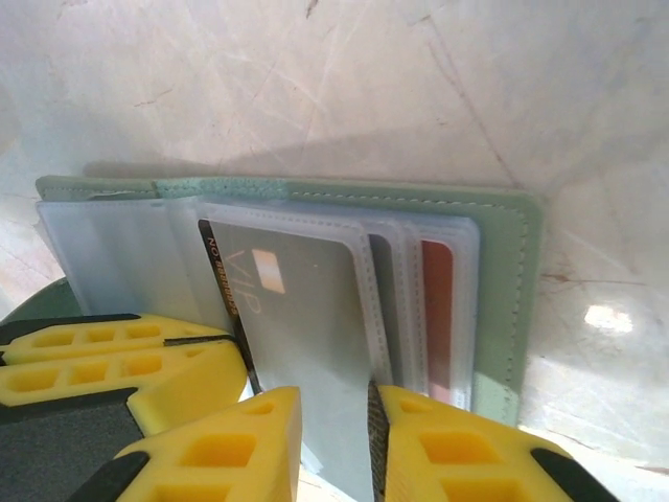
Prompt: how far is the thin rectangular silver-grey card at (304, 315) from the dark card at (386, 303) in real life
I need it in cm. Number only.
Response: 2.2

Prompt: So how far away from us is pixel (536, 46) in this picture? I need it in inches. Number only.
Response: 2.7

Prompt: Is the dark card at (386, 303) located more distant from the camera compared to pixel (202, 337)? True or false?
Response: false

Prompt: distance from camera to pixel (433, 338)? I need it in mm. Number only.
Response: 99

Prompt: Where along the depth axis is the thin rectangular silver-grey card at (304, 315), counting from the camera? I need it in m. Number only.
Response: 0.105

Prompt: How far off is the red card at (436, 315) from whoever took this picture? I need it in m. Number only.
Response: 0.095

